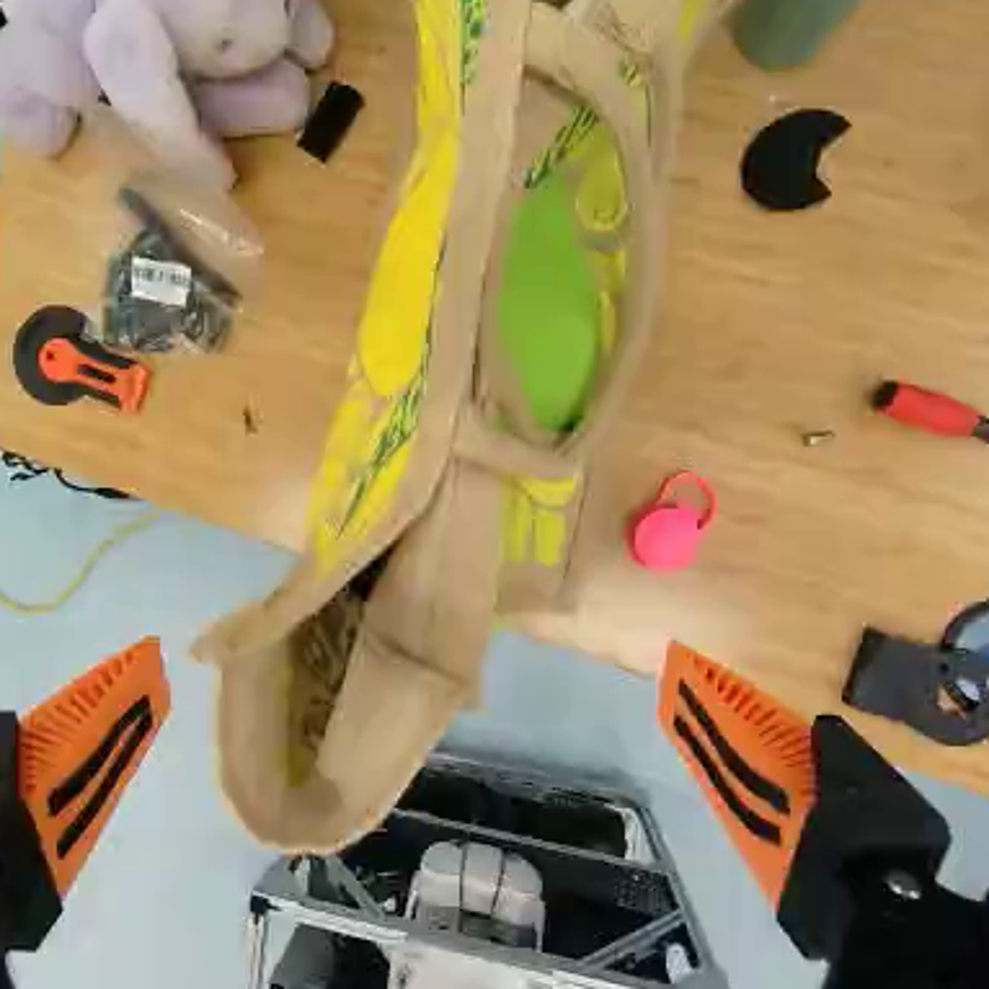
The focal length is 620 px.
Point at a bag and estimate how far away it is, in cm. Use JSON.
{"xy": [414, 608], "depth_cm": 25.9}
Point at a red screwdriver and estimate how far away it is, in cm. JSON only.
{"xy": [912, 406], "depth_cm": 44.9}
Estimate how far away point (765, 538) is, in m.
0.491
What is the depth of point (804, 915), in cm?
8.8
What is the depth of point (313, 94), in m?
0.523
